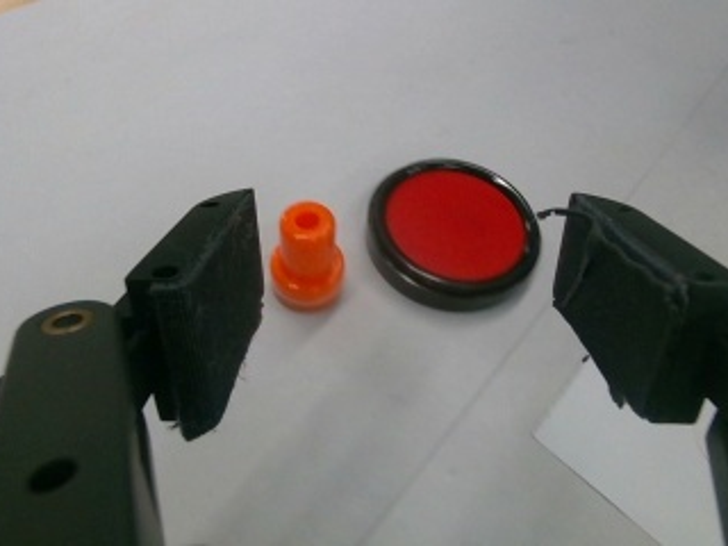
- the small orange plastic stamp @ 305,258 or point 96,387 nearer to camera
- Point 96,387
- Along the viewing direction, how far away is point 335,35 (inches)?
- 11 inches
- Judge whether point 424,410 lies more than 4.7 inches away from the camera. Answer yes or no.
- Yes
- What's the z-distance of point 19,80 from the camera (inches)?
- 9 inches
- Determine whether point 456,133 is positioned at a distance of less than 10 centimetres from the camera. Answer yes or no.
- No
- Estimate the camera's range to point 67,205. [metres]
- 0.19 metres
